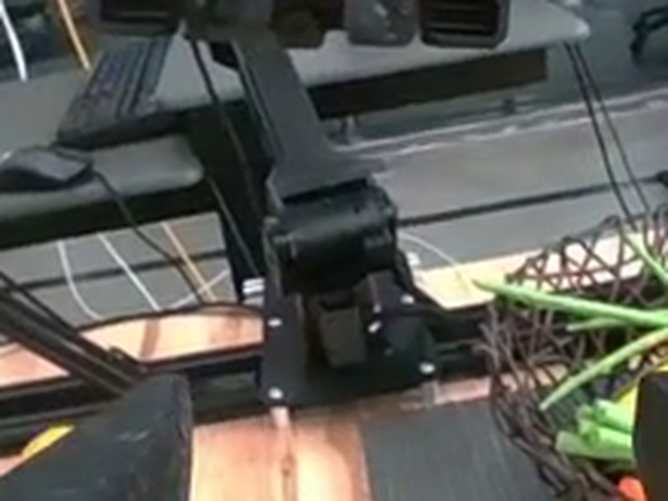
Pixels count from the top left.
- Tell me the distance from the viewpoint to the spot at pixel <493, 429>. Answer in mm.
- 643 millimeters
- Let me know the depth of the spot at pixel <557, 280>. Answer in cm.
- 67.6 centimeters
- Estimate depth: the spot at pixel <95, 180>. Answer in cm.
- 105.8 centimeters
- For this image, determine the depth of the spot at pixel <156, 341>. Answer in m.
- 0.833 meters
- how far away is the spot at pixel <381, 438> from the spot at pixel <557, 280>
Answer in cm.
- 16.2 centimeters
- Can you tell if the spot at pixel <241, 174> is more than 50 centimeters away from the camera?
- yes
